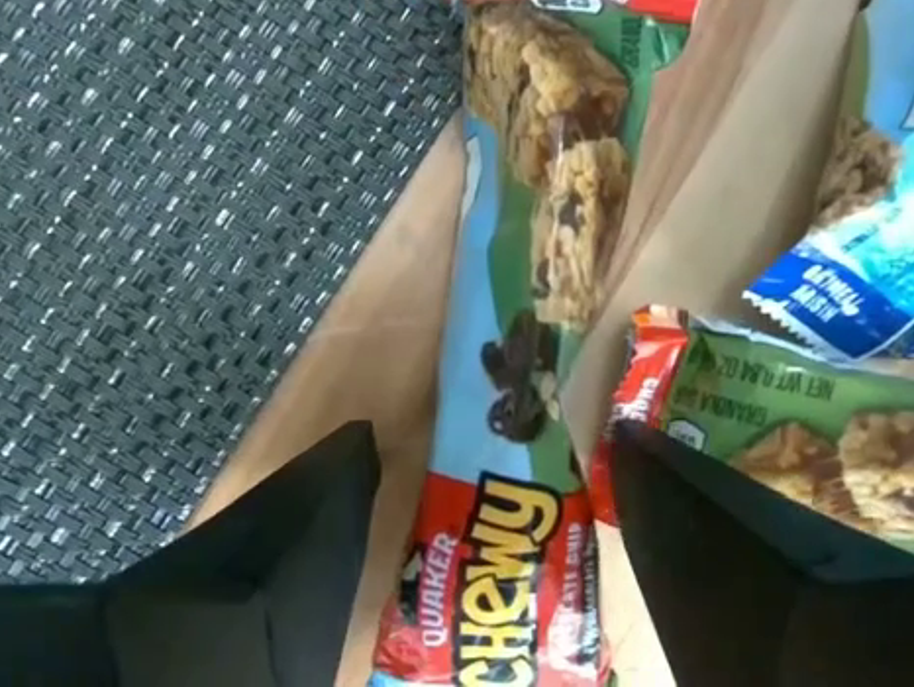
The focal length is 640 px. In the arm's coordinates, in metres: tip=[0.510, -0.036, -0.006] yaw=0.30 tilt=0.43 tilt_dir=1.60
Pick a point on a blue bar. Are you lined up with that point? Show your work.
Blue bar: at (891, 236)
Spot straight below the gripper: (488, 443)
Error right in the picture ≈ 0.066 m
Error up in the picture ≈ 0.035 m
Picture right, in the arm's axes = (cos(yaw), sin(yaw)) = (cos(0.30), sin(0.30)) = (0.955, 0.296)
Picture up, in the arm's axes = (-sin(yaw), cos(yaw)) = (-0.296, 0.955)
Move = error right × picture right + error up × picture up = 0.066 × (0.955, 0.296) + 0.035 × (-0.296, 0.955) = (0.053, 0.053) m
Goal = tip + move = (0.510, -0.036) + (0.053, 0.053) = (0.563, 0.017) m
Length of the move = √(0.053² + 0.053²) = 0.075 m
Lined up (within 0.02 m)? 0.075 ≥ 0.02, so no
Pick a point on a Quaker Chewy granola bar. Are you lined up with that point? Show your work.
Quaker Chewy granola bar: at (516, 354)
Spot straight below the gripper: (488, 443)
Error right in the picture ≈ 0.000 m
Error up in the picture ≈ 0.015 m
Picture right, in the arm's axes = (cos(yaw), sin(yaw)) = (cos(0.30), sin(0.30)) = (0.955, 0.296)
Picture up, in the arm's axes = (-sin(yaw), cos(yaw)) = (-0.296, 0.955)
Move = error right × picture right + error up × picture up = 0.000 × (0.955, 0.296) + 0.015 × (-0.296, 0.955) = (-0.004, 0.014) m
Goal = tip + move = (0.510, -0.036) + (-0.004, 0.014) = (0.506, -0.022) m
Length of the move = √((-0.004)² + 0.014²) = 0.015 m
Lined up (within 0.02 m)? 0.015 < 0.02, so yes
